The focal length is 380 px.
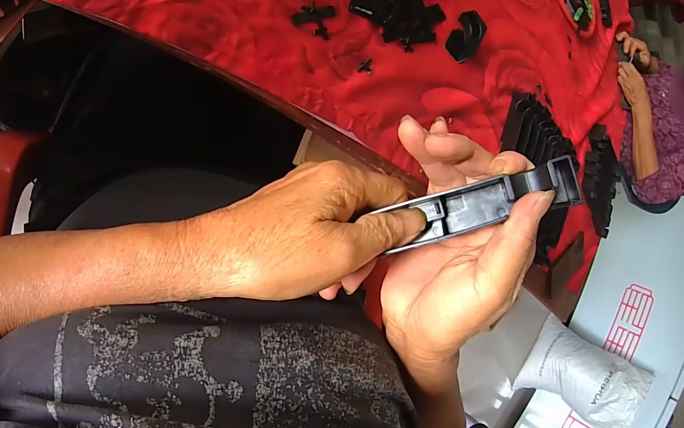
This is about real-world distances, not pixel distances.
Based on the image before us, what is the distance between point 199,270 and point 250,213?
0.118 ft

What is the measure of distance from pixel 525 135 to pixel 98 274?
0.498 meters

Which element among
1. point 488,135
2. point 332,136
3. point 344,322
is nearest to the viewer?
point 344,322

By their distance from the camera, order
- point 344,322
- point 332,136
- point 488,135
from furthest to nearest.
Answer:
point 488,135 → point 332,136 → point 344,322

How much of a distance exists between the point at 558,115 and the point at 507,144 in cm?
17.9

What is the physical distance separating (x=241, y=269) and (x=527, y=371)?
74.77 inches

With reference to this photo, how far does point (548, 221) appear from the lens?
552 mm

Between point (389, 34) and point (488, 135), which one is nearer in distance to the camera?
point (389, 34)

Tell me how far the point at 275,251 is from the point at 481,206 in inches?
4.72

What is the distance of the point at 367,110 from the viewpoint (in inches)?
14.12

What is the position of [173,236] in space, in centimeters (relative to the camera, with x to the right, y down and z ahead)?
(-7.9, 0.9, 16.6)

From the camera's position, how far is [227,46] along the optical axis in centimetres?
27.9

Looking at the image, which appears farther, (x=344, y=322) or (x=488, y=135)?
(x=488, y=135)

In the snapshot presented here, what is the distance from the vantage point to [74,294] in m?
0.150

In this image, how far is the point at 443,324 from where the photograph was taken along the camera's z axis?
0.627ft

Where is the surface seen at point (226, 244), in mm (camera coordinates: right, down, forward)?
(-52, 14, 168)

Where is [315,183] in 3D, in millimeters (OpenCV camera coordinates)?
(-13, -15, 190)

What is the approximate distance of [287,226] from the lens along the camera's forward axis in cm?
17.2

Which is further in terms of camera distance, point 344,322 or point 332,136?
point 332,136

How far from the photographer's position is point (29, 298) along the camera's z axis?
0.465 feet

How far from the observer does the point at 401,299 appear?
0.736ft

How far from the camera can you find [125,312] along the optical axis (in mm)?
164

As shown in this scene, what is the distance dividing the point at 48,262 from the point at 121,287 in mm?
44
